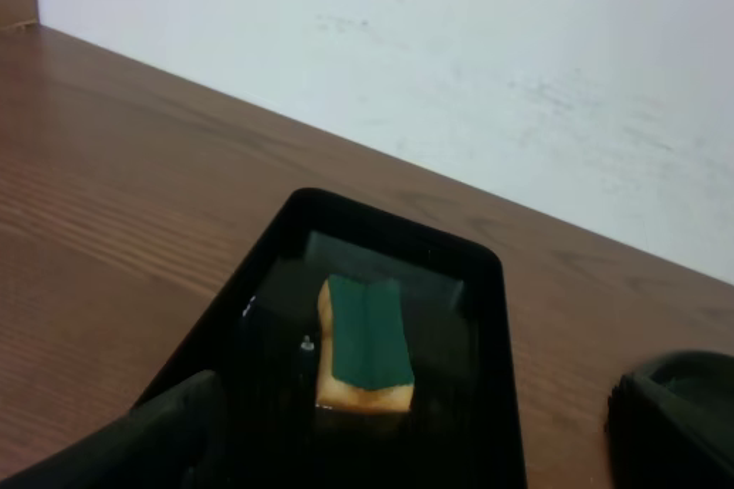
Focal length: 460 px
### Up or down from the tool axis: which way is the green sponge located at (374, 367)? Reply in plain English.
In the gripper's frame, the vertical direction toward the green sponge located at (374, 367) is down.

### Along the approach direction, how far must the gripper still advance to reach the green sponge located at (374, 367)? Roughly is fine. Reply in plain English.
The green sponge located at (374, 367) lies ahead of the gripper tips, along the gripper axis, by 0.14 metres.

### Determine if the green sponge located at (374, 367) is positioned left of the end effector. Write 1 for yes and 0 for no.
1

